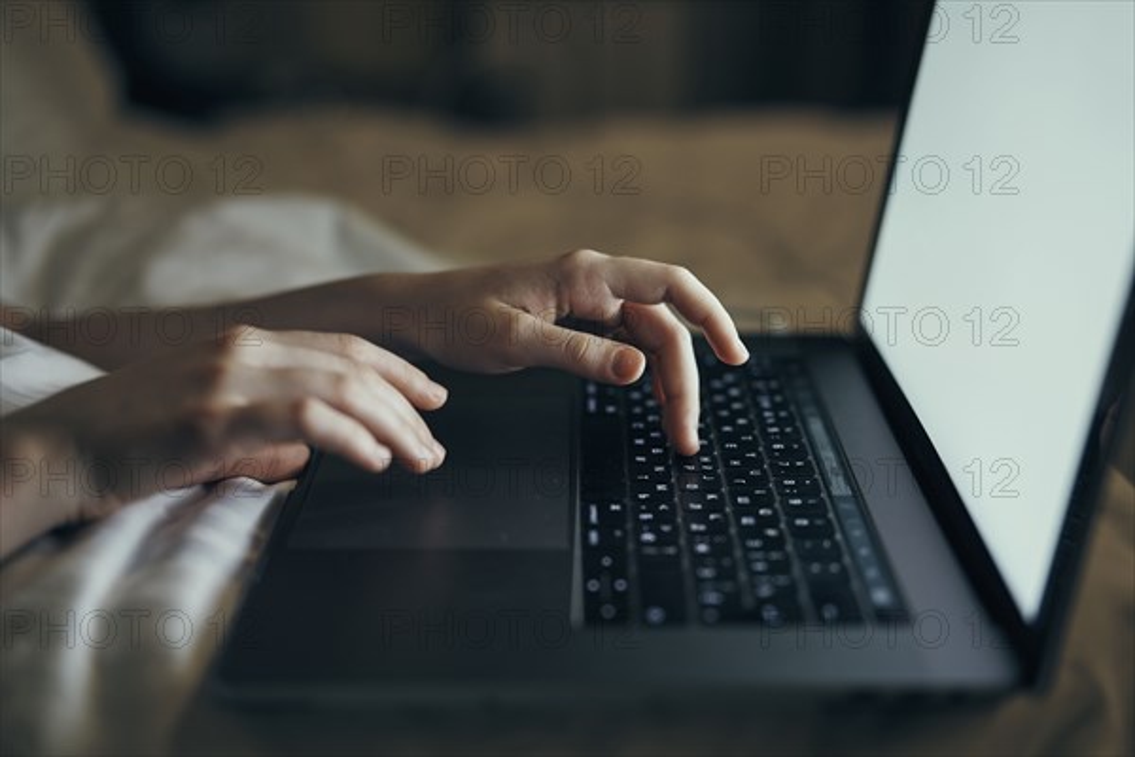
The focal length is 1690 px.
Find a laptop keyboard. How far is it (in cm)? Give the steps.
Position in the image: (725, 510)
Endpoints: (581, 468), (884, 563)
Size in pixels = √((884 - 581)² + (563 - 468)²) = 318 px
Real size ≈ 12.6 cm
Depth = focal length · real size / size in pixels = 1690 · 12.6 / 318 = 67.0 cm
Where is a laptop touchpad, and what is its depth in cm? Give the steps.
Position in the image: (470, 481)
Endpoints: (292, 545), (568, 436)
Size in pixels = √((568 - 292)² + (545 - 436)²) = 297 px
Real size ≈ 12.4 cm
Depth = focal length · real size / size in pixels = 1690 · 12.4 / 297 = 70.6 cm
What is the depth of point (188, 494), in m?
0.709
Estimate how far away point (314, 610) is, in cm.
61.1
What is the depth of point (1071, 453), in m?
0.574
